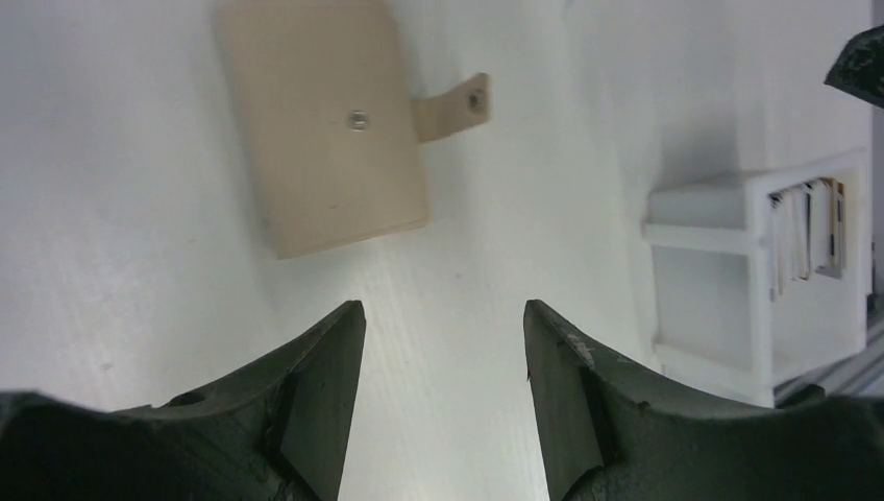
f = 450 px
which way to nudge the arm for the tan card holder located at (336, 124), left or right Left, no doubt.
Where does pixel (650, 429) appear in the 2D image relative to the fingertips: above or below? In the 2D image, pixel (650, 429) is below the fingertips.
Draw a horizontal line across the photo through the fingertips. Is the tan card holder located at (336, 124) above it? Yes.
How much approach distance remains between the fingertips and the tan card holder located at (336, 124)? 0.088 meters from the fingertips.
